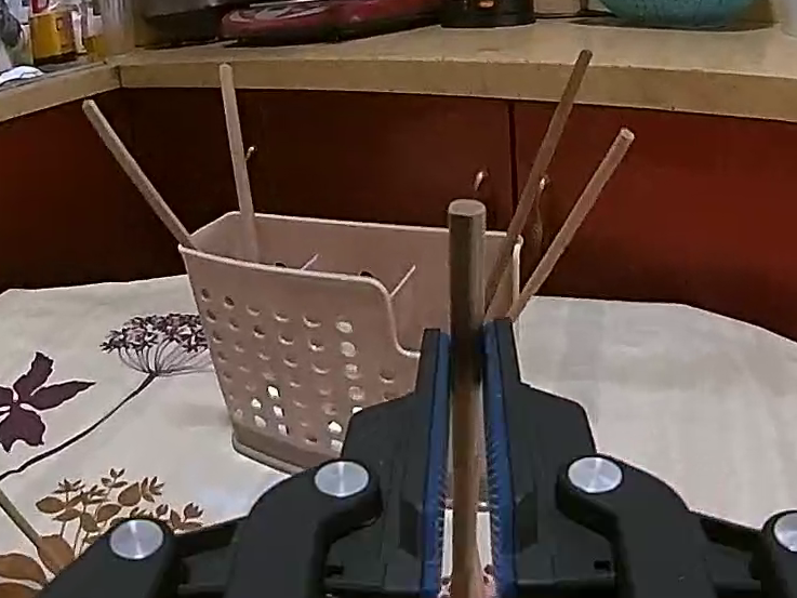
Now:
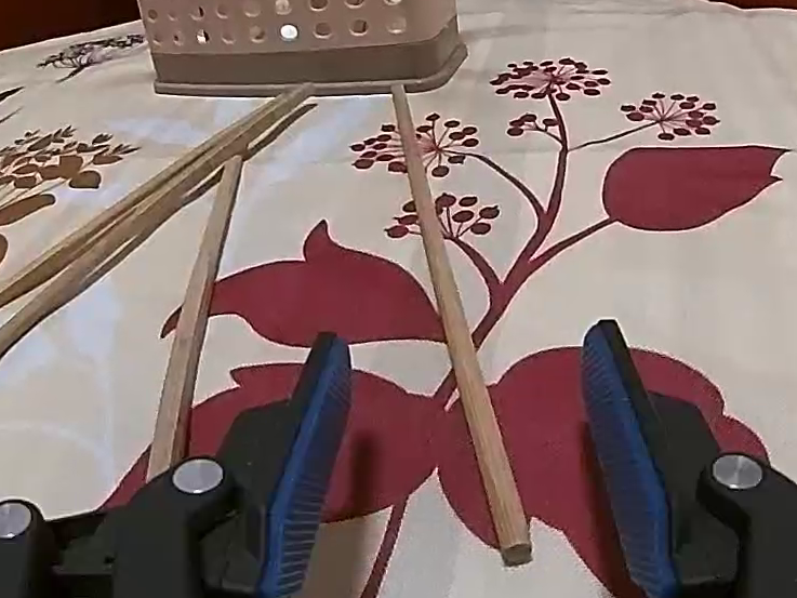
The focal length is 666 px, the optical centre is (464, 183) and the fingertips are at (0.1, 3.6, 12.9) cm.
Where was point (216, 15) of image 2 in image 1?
[298, 421]
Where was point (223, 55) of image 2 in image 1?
[304, 449]
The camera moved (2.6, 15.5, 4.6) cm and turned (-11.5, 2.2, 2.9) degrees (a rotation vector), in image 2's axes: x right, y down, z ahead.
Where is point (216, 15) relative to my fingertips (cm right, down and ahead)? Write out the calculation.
In image 1: (298, 421)
Lens distortion: too large to triangulate
Depth ≈ 32.5 cm
Right of the camera ≈ -13.0 cm
Down from the camera ≈ -8.8 cm
From the fingertips = (right, down, depth) - fingertips = (-13.0, -8.8, 32.5) - (0.1, 3.6, 12.9) = (-13.1, -12.4, 19.6) cm
Between the fingers? no
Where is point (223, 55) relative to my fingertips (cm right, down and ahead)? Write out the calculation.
In image 1: (304, 449)
Lens distortion: too large to triangulate
Depth ≈ 33.8 cm
Right of the camera ≈ -13.0 cm
Down from the camera ≈ -6.9 cm
From the fingertips = (right, down, depth) - fingertips = (-13.0, -6.9, 33.8) - (0.1, 3.6, 12.9) = (-13.1, -10.5, 20.9) cm
Between the fingers? no
